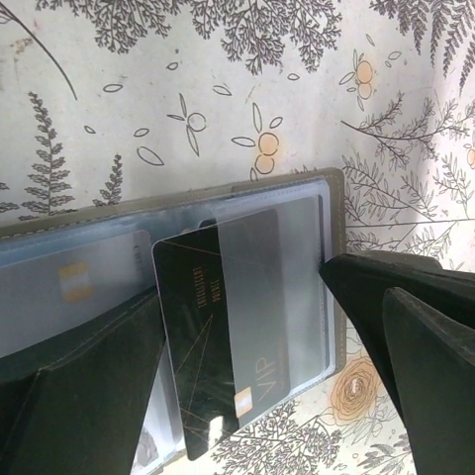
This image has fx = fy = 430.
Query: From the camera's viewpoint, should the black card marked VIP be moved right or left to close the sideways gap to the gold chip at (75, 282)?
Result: left
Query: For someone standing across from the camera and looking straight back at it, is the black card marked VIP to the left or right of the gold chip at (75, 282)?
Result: left
